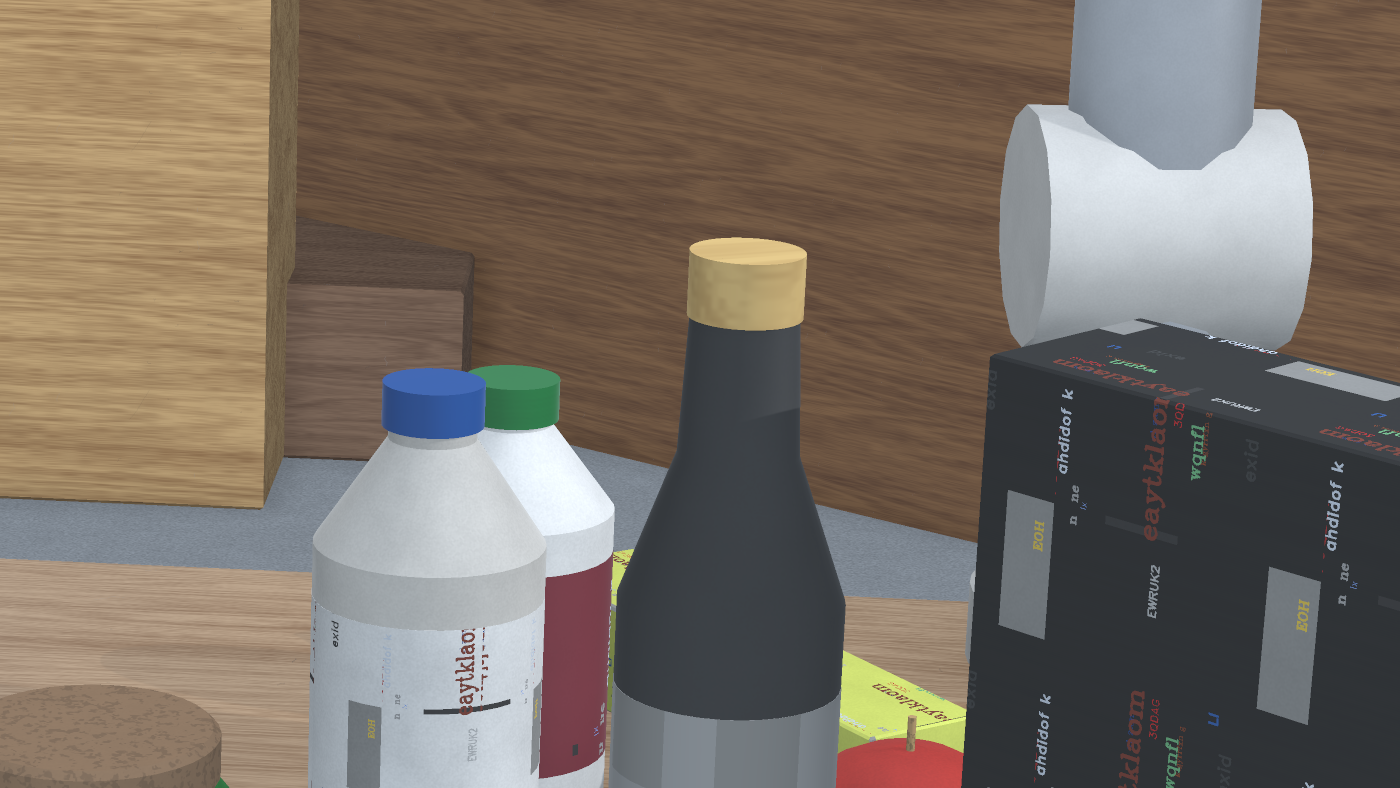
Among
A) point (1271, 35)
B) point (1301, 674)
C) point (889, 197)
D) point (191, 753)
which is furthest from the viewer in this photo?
point (889, 197)

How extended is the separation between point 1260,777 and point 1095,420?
0.311 feet

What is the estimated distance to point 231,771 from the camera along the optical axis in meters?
1.244

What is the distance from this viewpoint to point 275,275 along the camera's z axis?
4.208 metres

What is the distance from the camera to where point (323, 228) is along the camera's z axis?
4611mm

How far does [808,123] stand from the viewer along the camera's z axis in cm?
421.4

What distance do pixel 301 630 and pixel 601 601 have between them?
0.674 ft

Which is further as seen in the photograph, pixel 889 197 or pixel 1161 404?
pixel 889 197

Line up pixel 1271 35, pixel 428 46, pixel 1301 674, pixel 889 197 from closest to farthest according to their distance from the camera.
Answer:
pixel 1301 674 → pixel 1271 35 → pixel 889 197 → pixel 428 46

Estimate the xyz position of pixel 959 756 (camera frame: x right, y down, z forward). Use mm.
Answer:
(75, 104, 1102)

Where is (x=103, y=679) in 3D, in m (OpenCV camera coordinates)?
(-0.206, 0.099, 1.323)

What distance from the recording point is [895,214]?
4.172 meters

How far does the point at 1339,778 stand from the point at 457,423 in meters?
0.309

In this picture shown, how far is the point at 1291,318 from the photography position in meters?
1.313

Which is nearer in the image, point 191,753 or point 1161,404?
point 1161,404

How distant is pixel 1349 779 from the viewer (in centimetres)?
89.7

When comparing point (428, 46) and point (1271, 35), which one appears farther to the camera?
point (428, 46)

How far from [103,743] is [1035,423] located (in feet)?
0.838

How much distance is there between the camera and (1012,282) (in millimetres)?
1346

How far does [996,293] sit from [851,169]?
0.720ft

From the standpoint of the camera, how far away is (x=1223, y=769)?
3.027 feet

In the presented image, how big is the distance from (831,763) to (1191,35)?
0.382 m

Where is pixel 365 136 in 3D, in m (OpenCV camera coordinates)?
(-0.401, -0.308, 4.584)
